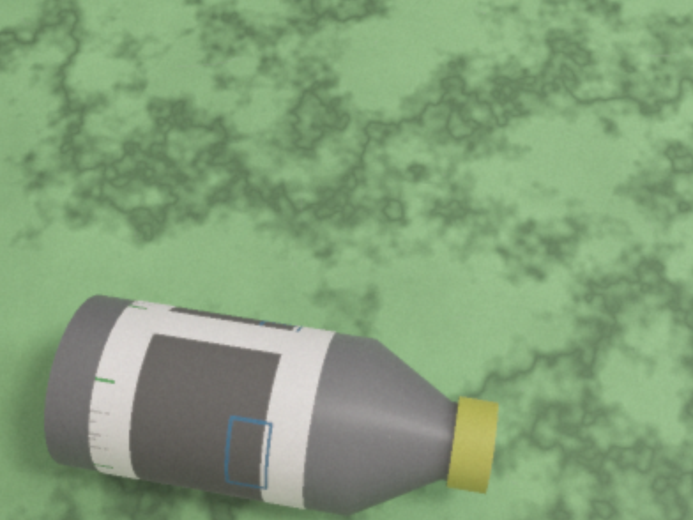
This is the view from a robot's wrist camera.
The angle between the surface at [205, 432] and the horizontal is 32 deg.
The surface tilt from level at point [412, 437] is 34 deg.
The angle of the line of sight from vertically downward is 23 deg.
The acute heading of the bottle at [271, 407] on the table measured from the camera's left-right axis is 11 deg.
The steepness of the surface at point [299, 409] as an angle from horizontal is 9 deg.
